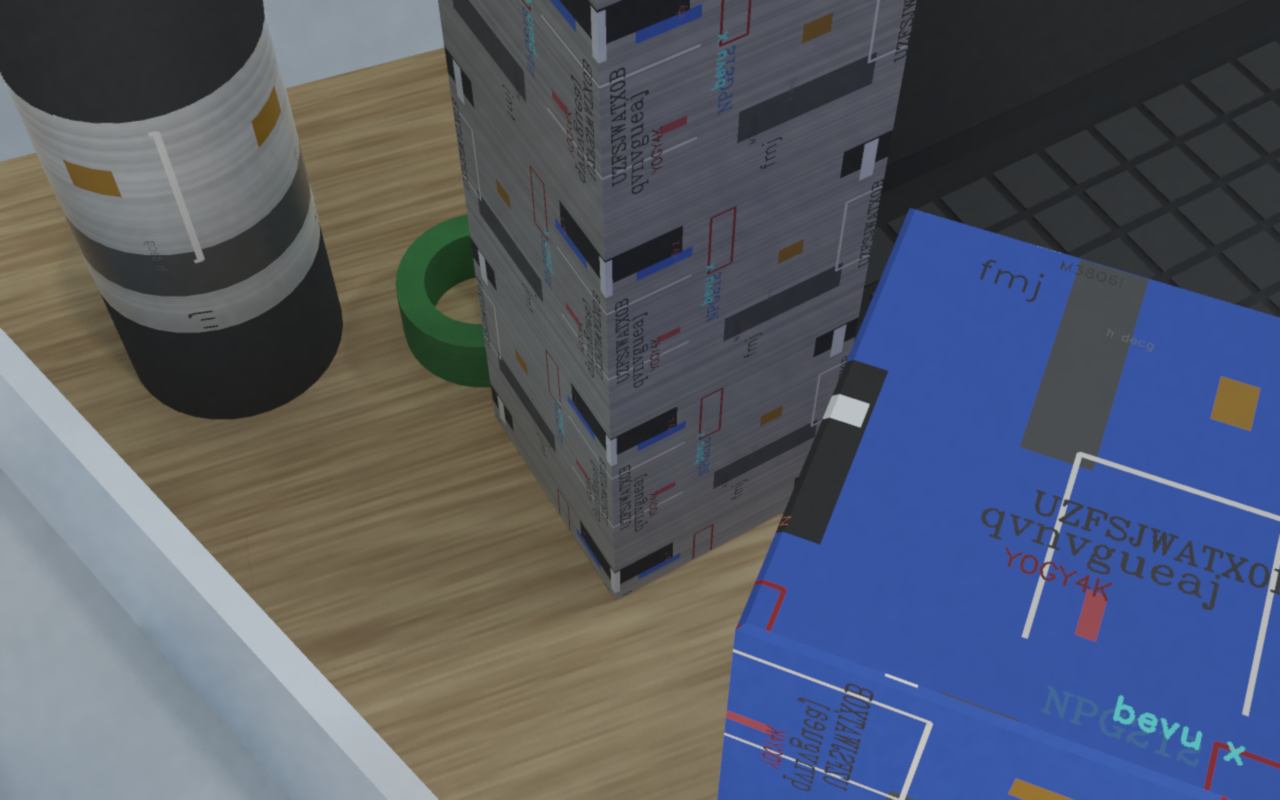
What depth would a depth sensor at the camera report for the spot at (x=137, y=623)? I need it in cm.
40
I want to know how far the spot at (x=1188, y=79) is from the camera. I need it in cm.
50
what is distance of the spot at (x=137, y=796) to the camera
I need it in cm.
38
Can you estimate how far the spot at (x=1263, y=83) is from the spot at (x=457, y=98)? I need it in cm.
28
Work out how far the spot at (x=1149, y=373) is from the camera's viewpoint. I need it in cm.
18
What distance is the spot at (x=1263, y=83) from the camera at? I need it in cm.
49
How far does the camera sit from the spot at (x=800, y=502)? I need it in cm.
17
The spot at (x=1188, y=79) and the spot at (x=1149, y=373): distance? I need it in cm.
35
